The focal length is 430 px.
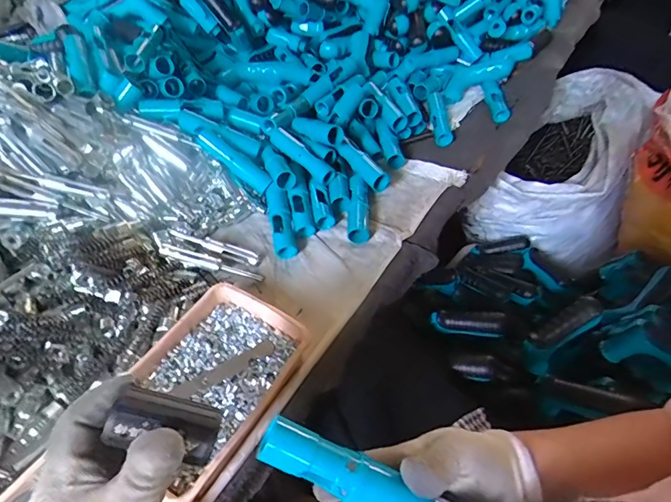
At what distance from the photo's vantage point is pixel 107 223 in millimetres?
557

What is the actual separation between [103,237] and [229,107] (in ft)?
1.002

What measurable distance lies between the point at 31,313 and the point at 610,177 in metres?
0.941

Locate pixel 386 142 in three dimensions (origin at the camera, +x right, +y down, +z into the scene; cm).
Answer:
(8.6, -18.2, 72.5)

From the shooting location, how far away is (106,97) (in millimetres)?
631

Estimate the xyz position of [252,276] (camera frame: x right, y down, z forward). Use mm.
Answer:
(-109, 34, 567)

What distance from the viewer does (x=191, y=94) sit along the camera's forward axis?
28.84 inches

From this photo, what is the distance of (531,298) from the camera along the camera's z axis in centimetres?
75.0

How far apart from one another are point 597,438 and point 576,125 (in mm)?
801

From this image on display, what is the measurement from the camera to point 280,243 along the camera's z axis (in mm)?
582

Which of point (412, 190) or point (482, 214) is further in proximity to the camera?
point (482, 214)

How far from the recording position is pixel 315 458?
279mm

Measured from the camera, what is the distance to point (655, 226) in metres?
0.743

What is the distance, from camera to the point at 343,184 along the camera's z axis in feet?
2.165

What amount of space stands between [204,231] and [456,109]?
531 mm

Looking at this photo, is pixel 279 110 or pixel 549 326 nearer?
pixel 549 326

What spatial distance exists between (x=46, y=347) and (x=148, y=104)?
38.6cm

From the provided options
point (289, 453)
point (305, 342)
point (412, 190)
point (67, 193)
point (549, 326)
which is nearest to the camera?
point (289, 453)

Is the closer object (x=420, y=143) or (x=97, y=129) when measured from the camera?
(x=97, y=129)

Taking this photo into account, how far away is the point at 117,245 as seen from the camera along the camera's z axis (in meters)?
0.530

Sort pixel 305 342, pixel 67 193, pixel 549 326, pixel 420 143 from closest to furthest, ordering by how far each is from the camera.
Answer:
1. pixel 305 342
2. pixel 67 193
3. pixel 549 326
4. pixel 420 143

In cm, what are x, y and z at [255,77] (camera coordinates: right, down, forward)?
(-15.5, -33.9, 84.1)

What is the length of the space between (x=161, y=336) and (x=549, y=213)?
71.9 cm
